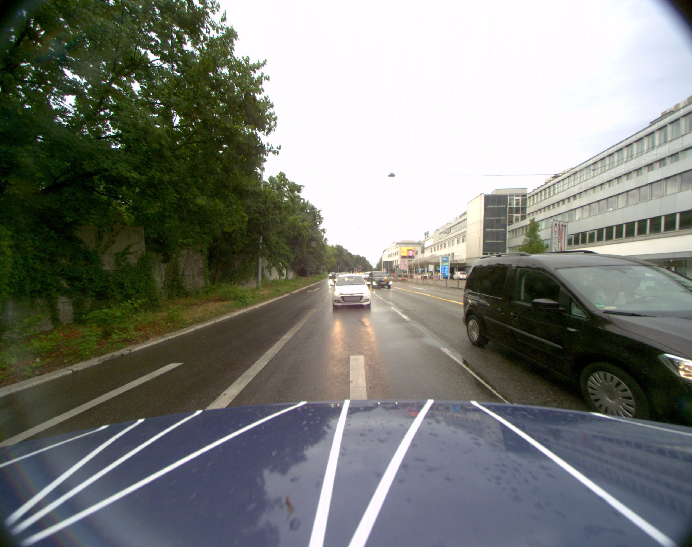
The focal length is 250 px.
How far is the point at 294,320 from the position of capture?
9083 millimetres

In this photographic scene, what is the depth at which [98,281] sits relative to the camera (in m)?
7.76

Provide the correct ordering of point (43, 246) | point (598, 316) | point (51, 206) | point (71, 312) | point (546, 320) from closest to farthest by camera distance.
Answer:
1. point (546, 320)
2. point (598, 316)
3. point (51, 206)
4. point (43, 246)
5. point (71, 312)

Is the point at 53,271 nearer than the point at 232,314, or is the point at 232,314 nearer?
the point at 53,271

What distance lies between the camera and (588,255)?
31.6m

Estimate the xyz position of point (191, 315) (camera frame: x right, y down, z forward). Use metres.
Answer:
(-5.59, 1.53, 8.97)

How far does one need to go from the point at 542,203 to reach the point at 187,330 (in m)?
61.1

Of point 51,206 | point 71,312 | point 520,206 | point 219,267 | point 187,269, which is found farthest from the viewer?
point 520,206

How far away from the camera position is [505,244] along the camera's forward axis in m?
53.0

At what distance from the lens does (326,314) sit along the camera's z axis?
10042 millimetres

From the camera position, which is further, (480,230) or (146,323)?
(480,230)

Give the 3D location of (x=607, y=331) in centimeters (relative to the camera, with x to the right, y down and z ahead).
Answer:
(263, 58, 244)

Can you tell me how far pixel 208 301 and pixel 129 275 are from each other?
4.07 m

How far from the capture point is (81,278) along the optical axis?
7.41 meters

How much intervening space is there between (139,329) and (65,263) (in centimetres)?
299

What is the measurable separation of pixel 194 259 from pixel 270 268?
10.9m

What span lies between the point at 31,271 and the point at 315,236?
2978 cm

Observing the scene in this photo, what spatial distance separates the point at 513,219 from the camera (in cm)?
5447

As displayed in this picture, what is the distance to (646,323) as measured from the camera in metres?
2.68

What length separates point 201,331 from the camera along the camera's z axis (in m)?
7.66

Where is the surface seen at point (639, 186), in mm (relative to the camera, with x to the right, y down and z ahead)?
(30453, -8954, 25430)

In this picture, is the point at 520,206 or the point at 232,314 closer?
the point at 232,314

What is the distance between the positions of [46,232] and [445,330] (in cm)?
1124
